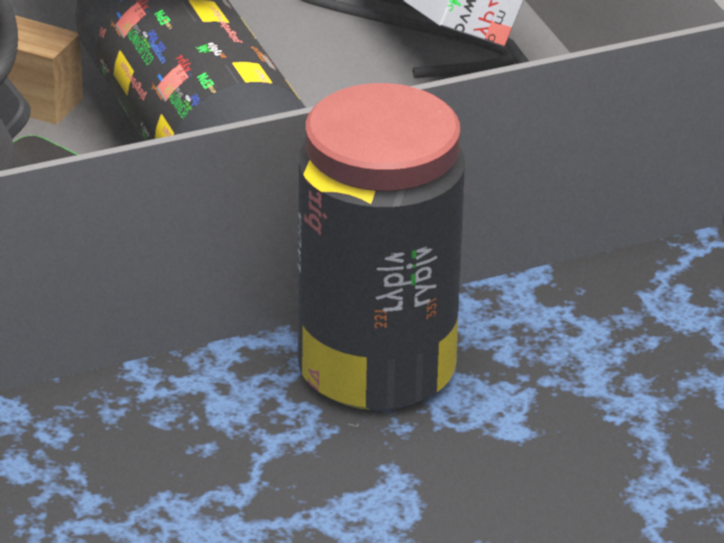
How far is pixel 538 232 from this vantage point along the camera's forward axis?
4.881ft

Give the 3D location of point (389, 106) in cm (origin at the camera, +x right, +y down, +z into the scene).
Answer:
(1.2, -7.5, 136.1)

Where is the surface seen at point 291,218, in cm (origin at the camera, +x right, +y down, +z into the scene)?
(-3.3, -2.5, 142.3)

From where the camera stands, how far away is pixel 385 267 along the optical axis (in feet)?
4.431

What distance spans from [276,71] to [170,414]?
19.3 centimetres

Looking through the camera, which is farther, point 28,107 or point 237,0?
point 237,0

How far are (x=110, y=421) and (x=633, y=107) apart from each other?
0.978 feet

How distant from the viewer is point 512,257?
1.491 meters

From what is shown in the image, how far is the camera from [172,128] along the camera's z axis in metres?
1.463

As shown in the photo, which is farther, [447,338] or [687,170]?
[687,170]

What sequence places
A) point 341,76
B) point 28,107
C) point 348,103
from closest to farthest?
point 348,103 < point 28,107 < point 341,76

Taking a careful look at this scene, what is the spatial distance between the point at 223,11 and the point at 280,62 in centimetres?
12.6

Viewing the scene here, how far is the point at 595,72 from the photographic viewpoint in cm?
144.5

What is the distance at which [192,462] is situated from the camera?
54.08 inches

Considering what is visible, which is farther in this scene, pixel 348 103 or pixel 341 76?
pixel 341 76

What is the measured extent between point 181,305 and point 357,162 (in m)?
0.146

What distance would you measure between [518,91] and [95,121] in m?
0.270

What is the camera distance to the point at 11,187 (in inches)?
53.16

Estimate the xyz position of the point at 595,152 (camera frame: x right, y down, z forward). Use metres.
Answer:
(0.114, -0.058, 1.473)

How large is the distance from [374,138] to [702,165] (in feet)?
0.768

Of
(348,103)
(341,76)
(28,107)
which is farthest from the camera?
(341,76)

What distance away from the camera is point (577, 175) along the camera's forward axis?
147.7cm

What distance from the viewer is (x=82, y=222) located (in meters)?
1.377
